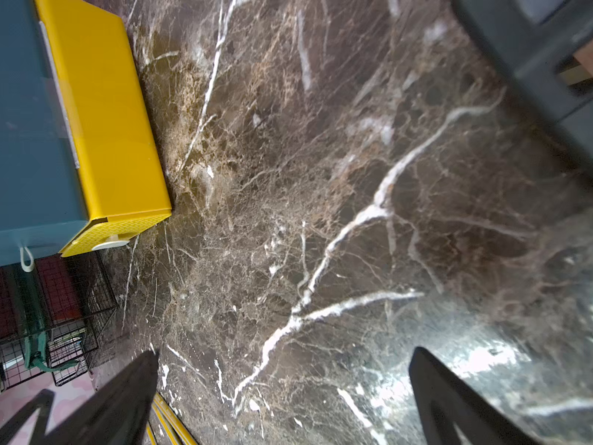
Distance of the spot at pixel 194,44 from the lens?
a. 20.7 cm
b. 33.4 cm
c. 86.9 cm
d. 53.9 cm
a.

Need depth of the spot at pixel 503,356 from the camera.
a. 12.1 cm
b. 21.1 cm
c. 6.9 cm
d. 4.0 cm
a.

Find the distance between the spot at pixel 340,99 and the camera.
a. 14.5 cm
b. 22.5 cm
a.

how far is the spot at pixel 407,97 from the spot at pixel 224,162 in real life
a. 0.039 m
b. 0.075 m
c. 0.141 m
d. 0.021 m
c.

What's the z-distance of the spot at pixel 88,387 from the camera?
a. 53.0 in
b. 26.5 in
b.

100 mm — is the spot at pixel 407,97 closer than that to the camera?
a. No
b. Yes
a.

